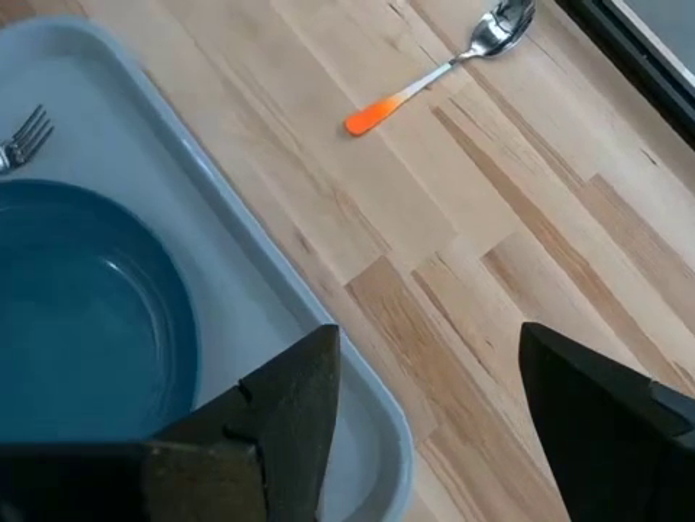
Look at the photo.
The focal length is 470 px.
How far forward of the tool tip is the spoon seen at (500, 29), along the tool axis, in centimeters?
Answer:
30.6 centimeters
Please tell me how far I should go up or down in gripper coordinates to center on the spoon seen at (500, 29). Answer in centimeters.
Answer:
Up by 9.7 centimeters
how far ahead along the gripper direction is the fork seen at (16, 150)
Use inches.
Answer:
10.5 inches
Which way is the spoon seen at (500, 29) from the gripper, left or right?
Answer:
Right
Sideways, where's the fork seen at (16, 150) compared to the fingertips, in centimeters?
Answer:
Left by 29.6 centimeters
